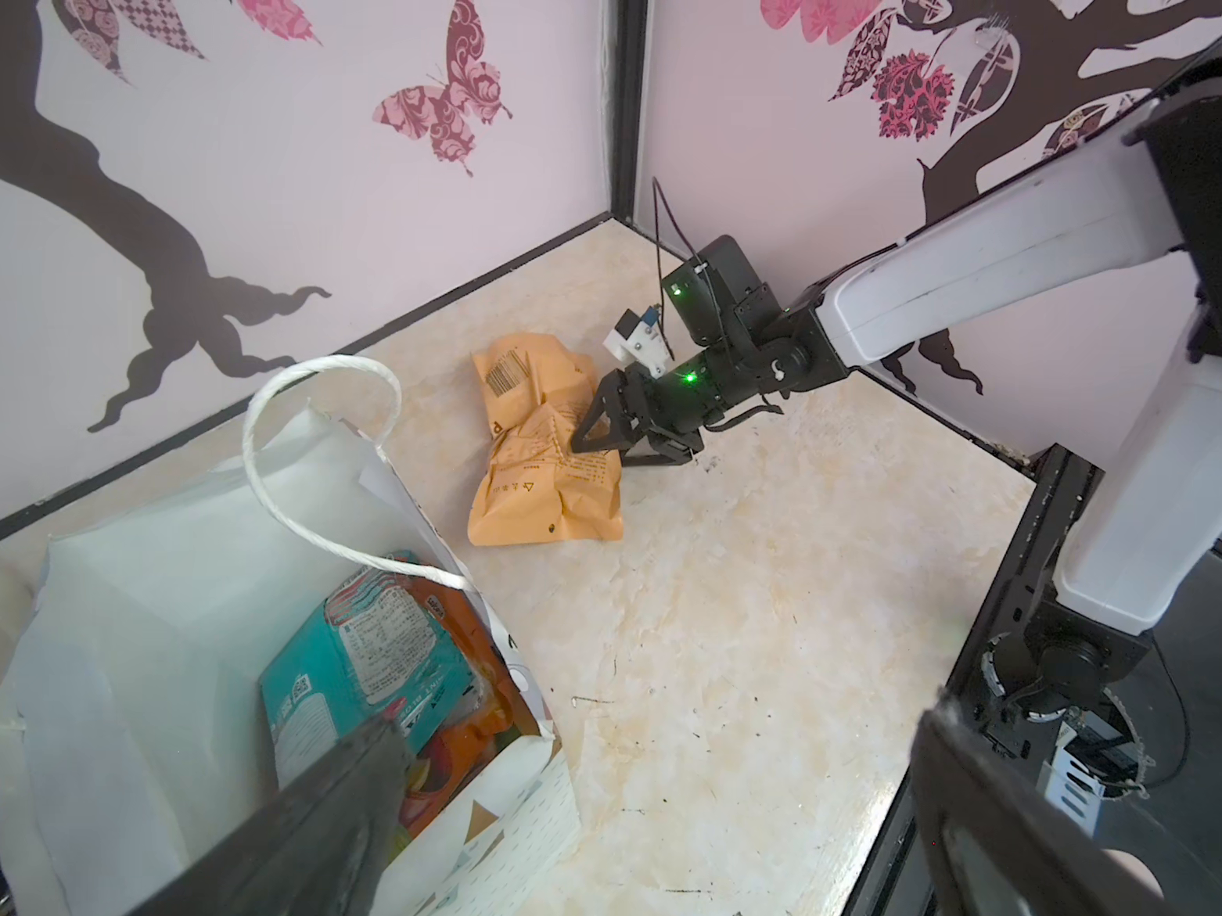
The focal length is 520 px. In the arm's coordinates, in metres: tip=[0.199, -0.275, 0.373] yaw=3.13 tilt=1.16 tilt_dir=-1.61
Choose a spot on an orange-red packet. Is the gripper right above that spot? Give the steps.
Orange-red packet: at (461, 731)
Spot straight below the gripper: (611, 875)
Error right in the image ~ -0.087 m
Error up in the image ~ 0.053 m
Image right, in the arm's axes = (cos(yaw), sin(yaw)) = (cos(3.13), sin(3.13)) = (-1.000, 0.012)
Image up, in the arm's axes = (-sin(yaw), cos(yaw)) = (-0.012, -1.000)
Move = error right * image right + error up * image up = -0.087 * (-1.000, 0.012) + 0.053 * (-0.012, -1.000) = (0.086, -0.054) m
New position = tip + move = (0.199, -0.275) + (0.086, -0.054) = (0.285, -0.329) m
Distance to move = sqrt(0.086**2 + (-0.054)**2) = 0.102 m
Lined up (within 0.02 m)? 0.102 >= 0.02, so no
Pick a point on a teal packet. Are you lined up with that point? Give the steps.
Teal packet: at (354, 676)
Spot straight below the gripper: (611, 875)
Error right in the image ~ -0.161 m
Error up in the image ~ 0.085 m
Image right, in the arm's axes = (cos(yaw), sin(yaw)) = (cos(3.13), sin(3.13)) = (-1.000, 0.012)
Image up, in the arm's axes = (-sin(yaw), cos(yaw)) = (-0.012, -1.000)
Move = error right * image right + error up * image up = -0.161 * (-1.000, 0.012) + 0.085 * (-0.012, -1.000) = (0.160, -0.087) m
New position = tip + move = (0.199, -0.275) + (0.160, -0.087) = (0.359, -0.362) m
Distance to move = sqrt(0.160**2 + (-0.087)**2) = 0.182 m
Lined up (within 0.02 m)? 0.182 >= 0.02, so no
